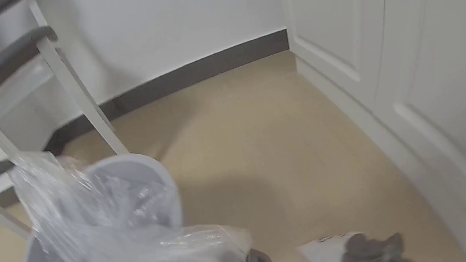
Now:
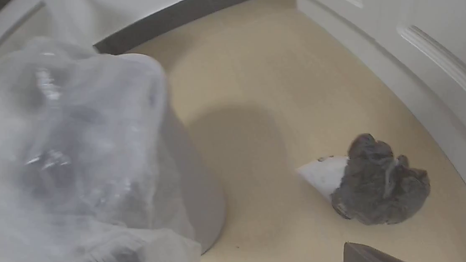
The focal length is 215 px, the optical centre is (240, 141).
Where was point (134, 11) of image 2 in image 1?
[141, 73]
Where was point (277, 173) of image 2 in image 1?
[280, 249]
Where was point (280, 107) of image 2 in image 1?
[283, 180]
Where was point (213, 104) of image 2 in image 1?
[218, 176]
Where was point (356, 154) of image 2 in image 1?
[350, 253]
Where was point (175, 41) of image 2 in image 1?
[181, 104]
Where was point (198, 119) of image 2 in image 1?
[204, 191]
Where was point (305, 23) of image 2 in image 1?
[304, 88]
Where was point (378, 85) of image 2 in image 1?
[377, 153]
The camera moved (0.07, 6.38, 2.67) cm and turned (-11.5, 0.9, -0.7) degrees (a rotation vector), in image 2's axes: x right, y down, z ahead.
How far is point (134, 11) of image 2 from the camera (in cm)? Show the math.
Match in image 1: (141, 73)
Lens distortion: too large to triangulate
Depth by eye ≈ 69.3 cm
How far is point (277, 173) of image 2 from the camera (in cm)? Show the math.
Match in image 1: (280, 249)
Lens distortion: too large to triangulate
Depth by eye ≈ 35.8 cm
